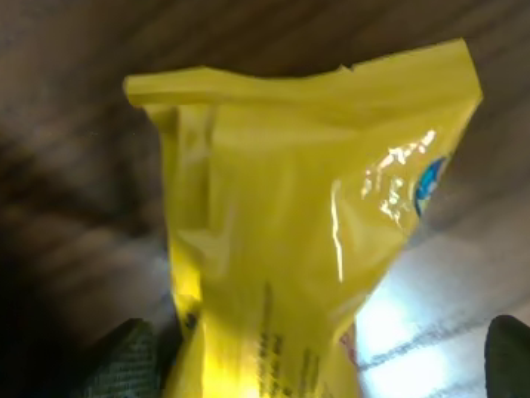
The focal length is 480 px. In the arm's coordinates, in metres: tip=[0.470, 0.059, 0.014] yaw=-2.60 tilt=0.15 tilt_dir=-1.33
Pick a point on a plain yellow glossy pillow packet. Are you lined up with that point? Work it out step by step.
Plain yellow glossy pillow packet: at (290, 256)
Where the gripper would land: (313, 356)
Gap right in the image ≈ -0.004 m
Gap up in the image ≈ 0.025 m
Image right, in the arm's axes = (cos(yaw), sin(yaw)) = (cos(-2.60), sin(-2.60)) = (-0.857, -0.516)
Image up, in the arm's axes = (-sin(yaw), cos(yaw)) = (0.516, -0.857)
Move = gap right * image right + gap up * image up = -0.004 * (-0.857, -0.516) + 0.025 * (0.516, -0.857) = (0.016, -0.019) m
Goal = tip + move = (0.470, 0.059) + (0.016, -0.019) = (0.486, 0.040) m
Length of the move = sqrt(0.016^2 + (-0.019)^2) = 0.025 m
Lined up (within 0.02 m)? 0.025 >= 0.02, so no
